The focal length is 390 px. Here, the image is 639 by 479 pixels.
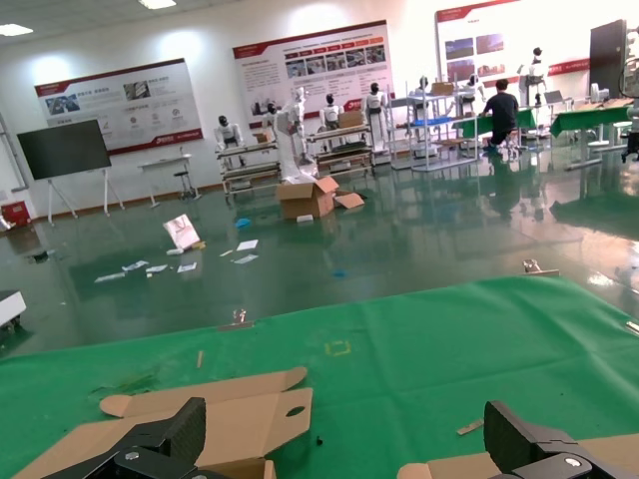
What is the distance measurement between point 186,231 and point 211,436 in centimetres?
357.9

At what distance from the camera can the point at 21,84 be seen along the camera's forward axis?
19.902 ft

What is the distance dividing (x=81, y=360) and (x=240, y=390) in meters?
0.367

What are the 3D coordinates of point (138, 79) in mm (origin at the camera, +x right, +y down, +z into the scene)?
(-2994, -2659, 6333)

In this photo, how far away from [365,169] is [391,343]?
6295 mm

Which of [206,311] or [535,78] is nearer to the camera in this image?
[206,311]

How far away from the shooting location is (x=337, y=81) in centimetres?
668.1

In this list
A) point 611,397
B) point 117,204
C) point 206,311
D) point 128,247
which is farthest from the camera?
point 117,204

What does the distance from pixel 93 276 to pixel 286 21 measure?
16.627ft

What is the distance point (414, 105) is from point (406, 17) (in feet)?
5.348

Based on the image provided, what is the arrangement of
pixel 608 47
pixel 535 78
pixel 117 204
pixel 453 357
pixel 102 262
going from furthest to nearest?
pixel 117 204 → pixel 535 78 → pixel 608 47 → pixel 102 262 → pixel 453 357

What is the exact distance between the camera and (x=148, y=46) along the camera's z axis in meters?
6.238

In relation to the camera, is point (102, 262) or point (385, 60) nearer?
point (102, 262)

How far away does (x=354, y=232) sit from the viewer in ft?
12.413

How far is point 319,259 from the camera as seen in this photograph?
10.573 feet

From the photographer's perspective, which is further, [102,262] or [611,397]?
[102,262]

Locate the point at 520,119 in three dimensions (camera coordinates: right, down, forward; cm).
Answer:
(308.0, -190.2, 600.9)

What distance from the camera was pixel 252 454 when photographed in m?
0.384

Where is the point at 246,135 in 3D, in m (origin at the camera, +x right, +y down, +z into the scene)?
(-1.315, -1.860, 6.806)

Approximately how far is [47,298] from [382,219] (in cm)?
312.3

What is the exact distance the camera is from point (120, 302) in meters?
2.966

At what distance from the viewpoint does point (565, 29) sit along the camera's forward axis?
615.8cm

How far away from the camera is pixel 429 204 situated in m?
4.339
